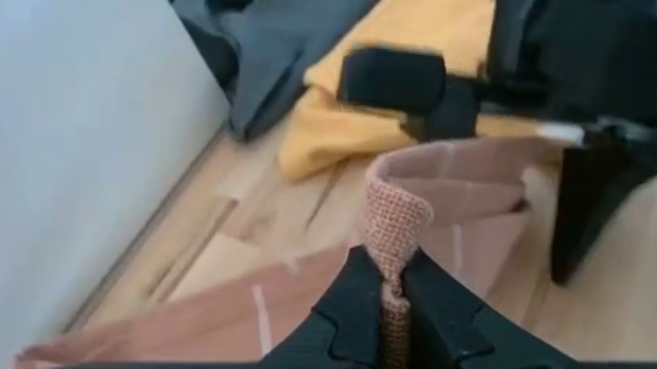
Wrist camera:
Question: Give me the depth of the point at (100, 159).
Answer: 13.6 inches.

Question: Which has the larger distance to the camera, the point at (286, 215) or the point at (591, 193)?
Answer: The point at (286, 215).

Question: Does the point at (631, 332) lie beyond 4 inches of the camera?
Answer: Yes.

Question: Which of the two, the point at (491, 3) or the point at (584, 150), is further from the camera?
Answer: The point at (491, 3).

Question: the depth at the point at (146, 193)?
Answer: 15.1 inches.

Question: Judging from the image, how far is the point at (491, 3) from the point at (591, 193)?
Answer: 7.7 inches.

